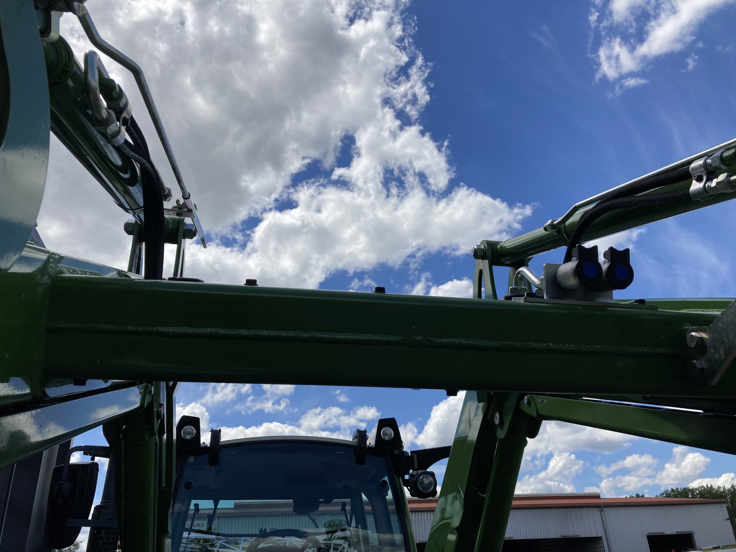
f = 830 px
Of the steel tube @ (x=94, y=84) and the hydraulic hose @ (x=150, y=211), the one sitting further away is the hydraulic hose.
